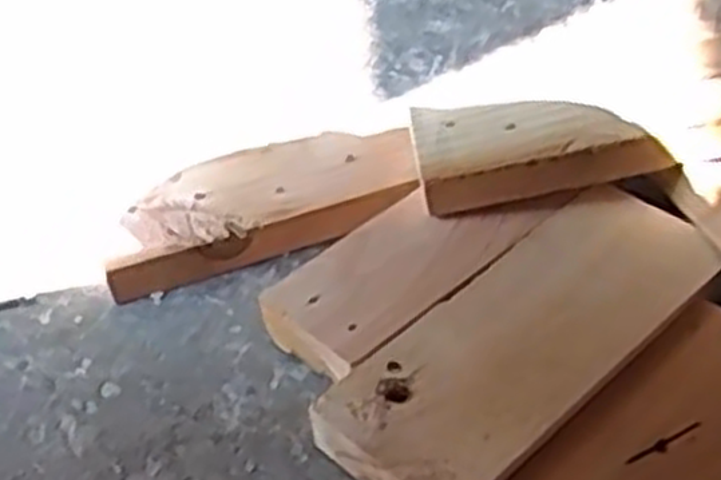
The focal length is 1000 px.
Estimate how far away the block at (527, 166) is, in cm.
50.6
